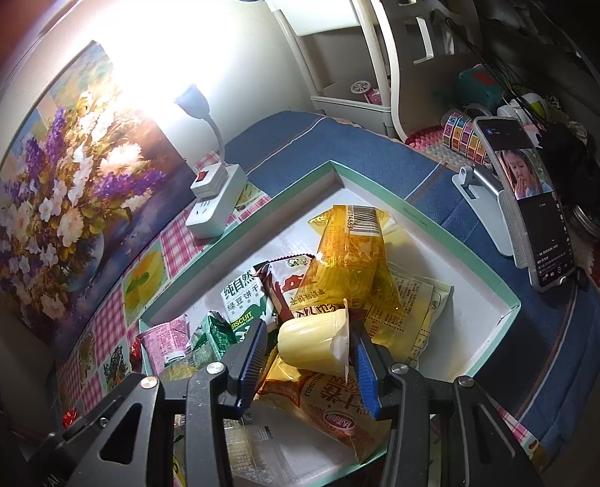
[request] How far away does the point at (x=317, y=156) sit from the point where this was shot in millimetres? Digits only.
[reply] 292
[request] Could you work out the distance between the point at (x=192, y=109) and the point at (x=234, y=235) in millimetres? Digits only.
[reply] 173
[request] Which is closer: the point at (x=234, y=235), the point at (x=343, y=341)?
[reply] point at (x=343, y=341)
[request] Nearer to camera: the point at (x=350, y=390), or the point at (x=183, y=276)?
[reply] point at (x=350, y=390)
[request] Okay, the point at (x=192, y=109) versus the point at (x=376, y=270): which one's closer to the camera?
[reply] point at (x=376, y=270)
